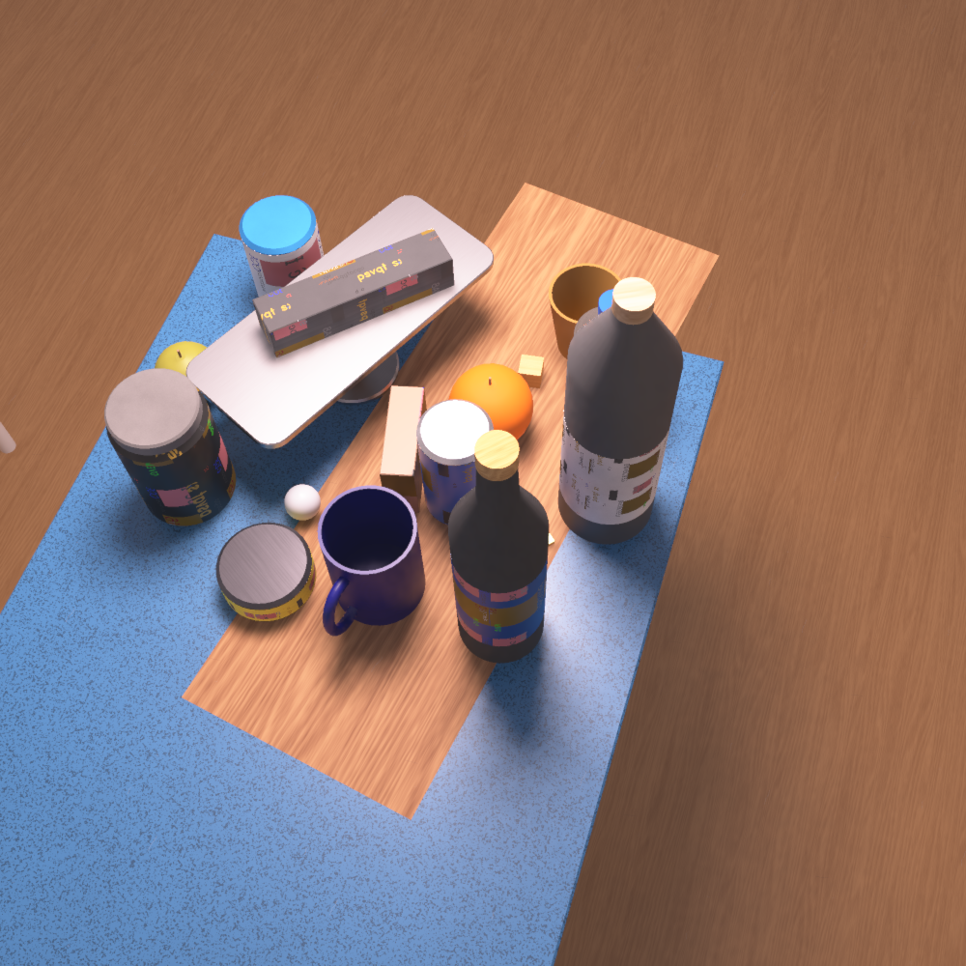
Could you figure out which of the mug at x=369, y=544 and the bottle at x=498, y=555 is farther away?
The mug.
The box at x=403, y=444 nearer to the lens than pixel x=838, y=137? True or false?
True.
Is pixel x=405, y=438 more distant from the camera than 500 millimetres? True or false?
True.
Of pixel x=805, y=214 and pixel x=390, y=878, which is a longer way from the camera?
Pixel x=805, y=214.
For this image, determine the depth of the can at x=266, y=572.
1051 millimetres.
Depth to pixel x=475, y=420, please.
1020 millimetres.
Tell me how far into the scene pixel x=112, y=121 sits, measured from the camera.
2528 millimetres.
